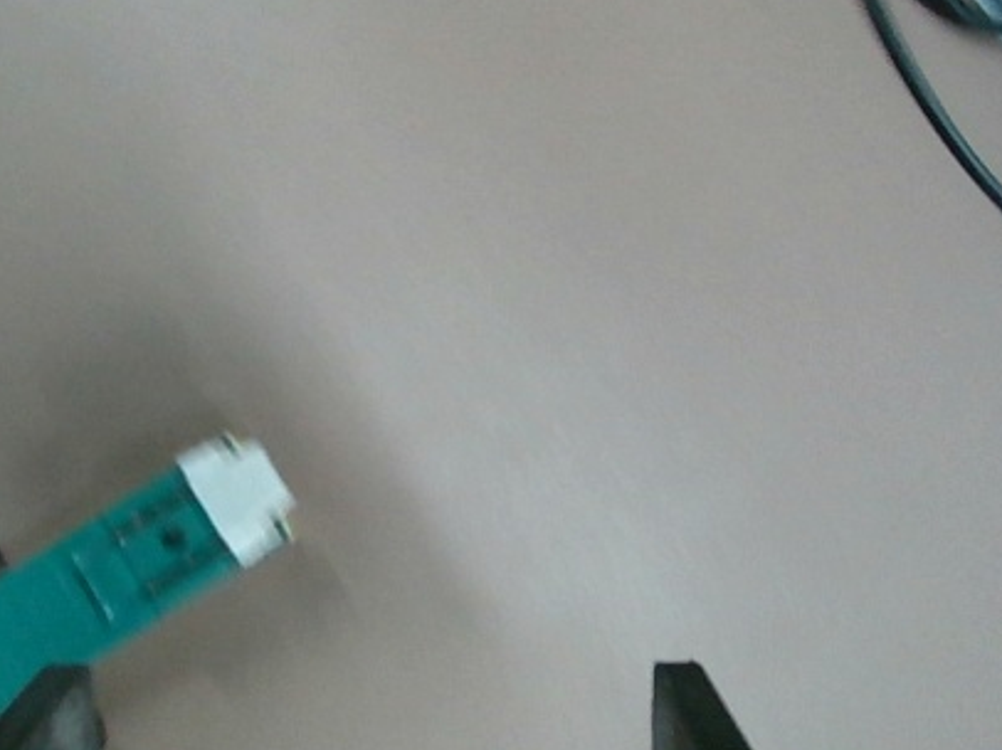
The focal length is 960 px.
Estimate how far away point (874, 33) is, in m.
0.395
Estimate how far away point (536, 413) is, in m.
0.377
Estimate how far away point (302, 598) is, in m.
0.369
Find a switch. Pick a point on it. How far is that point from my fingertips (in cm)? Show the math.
Where the fingertips would meet: pixel (370, 694), depth ≈ 16.4 cm
Switch: pixel (104, 578), depth ≈ 33.4 cm
Ahead = object depth - fingertip depth = 33.4 - 16.4 = 17.0 cm
Right of the fingertips ≈ -10.5 cm
Down from the fingertips ≈ 2.2 cm
Straight-line distance = √(ahead² + right² + down²) = √(17.0² + (-10.5)² + 2.2²) = 20.1 cm
